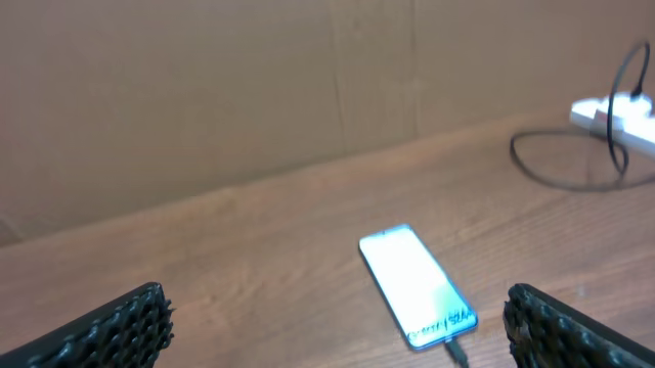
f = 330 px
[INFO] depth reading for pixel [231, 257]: 475 millimetres
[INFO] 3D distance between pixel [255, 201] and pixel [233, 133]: 133 millimetres
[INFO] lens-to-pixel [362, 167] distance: 615 millimetres
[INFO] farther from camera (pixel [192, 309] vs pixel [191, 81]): pixel [191, 81]
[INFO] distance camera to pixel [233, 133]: 604 millimetres
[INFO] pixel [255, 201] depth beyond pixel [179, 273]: 113 millimetres
